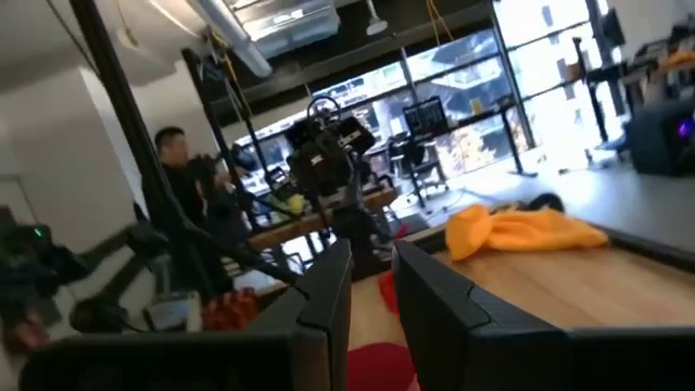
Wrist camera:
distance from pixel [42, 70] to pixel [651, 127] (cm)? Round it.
588 cm
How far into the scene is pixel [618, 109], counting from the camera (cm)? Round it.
398 cm
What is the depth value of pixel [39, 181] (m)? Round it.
3.76 m
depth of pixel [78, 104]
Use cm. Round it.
369 cm
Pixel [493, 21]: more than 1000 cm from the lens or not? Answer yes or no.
No
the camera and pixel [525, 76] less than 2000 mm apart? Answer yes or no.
No
